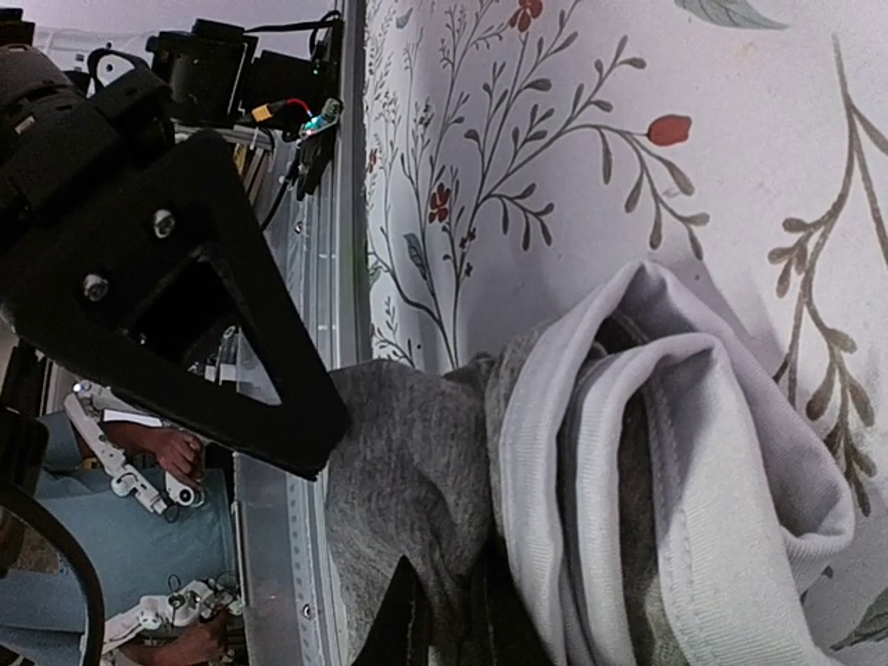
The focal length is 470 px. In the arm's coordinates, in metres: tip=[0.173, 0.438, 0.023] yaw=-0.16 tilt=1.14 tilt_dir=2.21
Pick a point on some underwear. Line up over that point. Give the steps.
Underwear: pixel (415, 472)
Going straight down, the gripper lands at: (452, 571)
Gap right in the picture ~ 0.001 m
Gap up in the picture ~ 0.024 m
Picture right, in the arm's axes = (cos(yaw), sin(yaw)) = (cos(-0.16), sin(-0.16)) = (0.987, -0.159)
Picture up, in the arm's axes = (-sin(yaw), cos(yaw)) = (0.159, 0.987)
Move = gap right * picture right + gap up * picture up = 0.001 * (0.987, -0.159) + 0.024 * (0.159, 0.987) = (0.005, 0.024) m
New position = tip + move = (0.173, 0.438) + (0.005, 0.024) = (0.178, 0.462) m
Length of the move = sqrt(0.005**2 + 0.024**2) = 0.025 m
Already lined up (within 0.02 m)? 0.025 >= 0.02, so no
